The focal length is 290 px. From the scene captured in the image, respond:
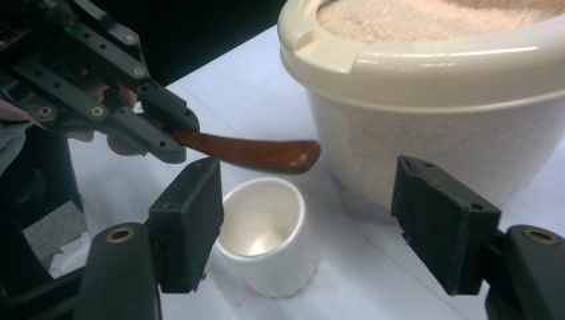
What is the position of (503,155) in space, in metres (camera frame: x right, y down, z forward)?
(0.120, -0.002, 0.155)

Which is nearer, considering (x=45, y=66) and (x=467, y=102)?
(x=467, y=102)

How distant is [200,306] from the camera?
0.741 ft

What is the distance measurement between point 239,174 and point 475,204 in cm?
26.6

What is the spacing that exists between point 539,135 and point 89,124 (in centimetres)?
23.5

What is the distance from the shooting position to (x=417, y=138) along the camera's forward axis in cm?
15.3

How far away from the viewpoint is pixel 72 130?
0.154 metres

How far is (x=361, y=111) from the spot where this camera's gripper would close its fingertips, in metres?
0.067

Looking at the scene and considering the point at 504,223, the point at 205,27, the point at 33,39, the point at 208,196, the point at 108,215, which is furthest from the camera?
the point at 205,27

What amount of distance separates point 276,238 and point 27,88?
0.187 metres

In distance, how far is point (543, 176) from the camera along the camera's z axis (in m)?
0.230

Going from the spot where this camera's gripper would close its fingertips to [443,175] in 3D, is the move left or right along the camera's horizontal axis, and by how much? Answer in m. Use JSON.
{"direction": "right", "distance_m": 0.038}

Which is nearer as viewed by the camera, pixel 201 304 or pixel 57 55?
pixel 57 55

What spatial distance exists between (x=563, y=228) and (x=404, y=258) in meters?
0.108

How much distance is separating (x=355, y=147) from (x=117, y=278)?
0.157 meters

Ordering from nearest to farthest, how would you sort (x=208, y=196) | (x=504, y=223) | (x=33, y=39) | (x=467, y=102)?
(x=208, y=196) → (x=467, y=102) → (x=33, y=39) → (x=504, y=223)

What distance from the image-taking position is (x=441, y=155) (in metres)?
0.157

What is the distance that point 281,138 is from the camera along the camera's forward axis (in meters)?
0.343

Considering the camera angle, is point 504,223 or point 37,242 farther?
point 37,242

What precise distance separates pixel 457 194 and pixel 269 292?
0.165 metres

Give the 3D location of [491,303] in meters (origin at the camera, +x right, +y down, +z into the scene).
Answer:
(0.049, 0.034, 0.067)

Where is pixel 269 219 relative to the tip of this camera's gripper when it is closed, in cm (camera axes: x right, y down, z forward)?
(-1.9, 4.2, 12.2)

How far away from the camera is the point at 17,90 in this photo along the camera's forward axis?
0.454 ft

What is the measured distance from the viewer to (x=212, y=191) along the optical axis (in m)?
0.088

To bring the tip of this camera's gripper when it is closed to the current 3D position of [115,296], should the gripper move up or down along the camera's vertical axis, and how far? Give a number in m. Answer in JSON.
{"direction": "down", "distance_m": 0.017}

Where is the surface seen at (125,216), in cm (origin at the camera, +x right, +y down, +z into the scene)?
(-16.9, 6.2, 31.3)

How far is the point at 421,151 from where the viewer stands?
15.9 centimetres
